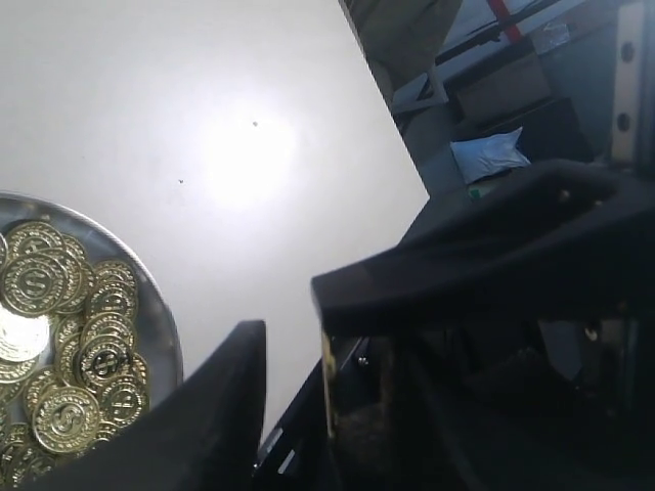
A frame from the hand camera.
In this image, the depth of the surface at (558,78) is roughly 3009 millimeters.
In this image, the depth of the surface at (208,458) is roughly 71 millimeters.
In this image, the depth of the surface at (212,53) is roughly 495 millimeters.
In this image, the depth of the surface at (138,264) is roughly 329 millimeters.
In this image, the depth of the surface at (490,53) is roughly 1815 millimeters.
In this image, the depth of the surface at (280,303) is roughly 455 millimeters.
